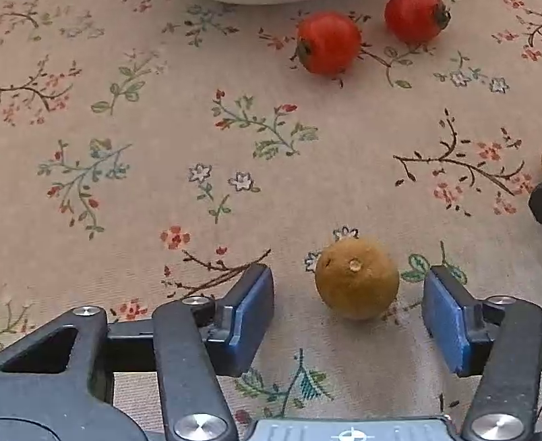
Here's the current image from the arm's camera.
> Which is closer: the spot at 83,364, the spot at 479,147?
the spot at 83,364
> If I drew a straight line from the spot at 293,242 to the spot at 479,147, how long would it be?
approx. 8.5 cm
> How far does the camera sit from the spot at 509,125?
approx. 19.4 cm
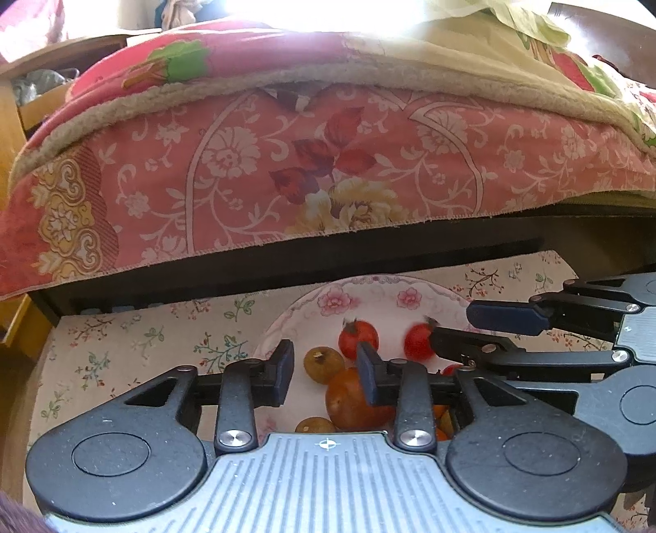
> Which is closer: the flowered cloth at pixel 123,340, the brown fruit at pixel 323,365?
the brown fruit
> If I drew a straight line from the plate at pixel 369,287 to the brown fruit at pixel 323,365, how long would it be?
approx. 7.4 cm
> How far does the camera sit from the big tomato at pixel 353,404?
approx. 16.0 cm
